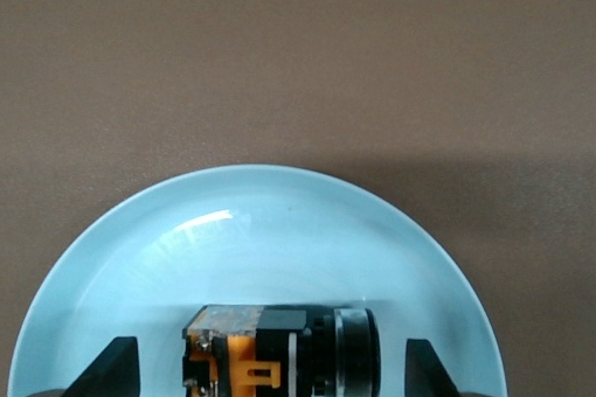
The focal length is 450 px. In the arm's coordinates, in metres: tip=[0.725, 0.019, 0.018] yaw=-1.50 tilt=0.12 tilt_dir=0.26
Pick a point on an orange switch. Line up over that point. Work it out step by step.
Orange switch: at (272, 363)
Going straight down, the gripper lands at: (272, 364)
Offset right in the picture ≈ 0.001 m
Offset up in the picture ≈ 0.006 m
Picture right, in the arm's axes = (cos(yaw), sin(yaw)) = (cos(-1.50), sin(-1.50)) = (0.071, -0.997)
Picture up, in the arm's axes = (-sin(yaw), cos(yaw)) = (0.997, 0.071)
Move = offset right × picture right + offset up × picture up = 0.001 × (0.071, -0.997) + 0.006 × (0.997, 0.071) = (0.006, -0.001) m
New position = tip + move = (0.725, 0.019) + (0.006, -0.001) = (0.731, 0.018) m
Distance to move = √(0.006² + (-0.001)²) = 0.006 m
Already lined up (within 0.02 m)? 0.006 < 0.02, so yes
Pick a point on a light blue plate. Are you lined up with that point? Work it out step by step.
Light blue plate: at (249, 223)
Going straight down, the gripper lands at: (272, 364)
Offset right in the picture ≈ -0.008 m
Offset up in the picture ≈ 0.052 m
Picture right, in the arm's axes = (cos(yaw), sin(yaw)) = (cos(-1.50), sin(-1.50)) = (0.071, -0.997)
Picture up, in the arm's axes = (-sin(yaw), cos(yaw)) = (0.997, 0.071)
Move = offset right × picture right + offset up × picture up = -0.008 × (0.071, -0.997) + 0.052 × (0.997, 0.071) = (0.051, 0.012) m
New position = tip + move = (0.725, 0.019) + (0.051, 0.012) = (0.776, 0.031) m
Distance to move = √(0.051² + 0.012²) = 0.052 m
Lined up (within 0.02 m)? 0.052 ≥ 0.02, so no
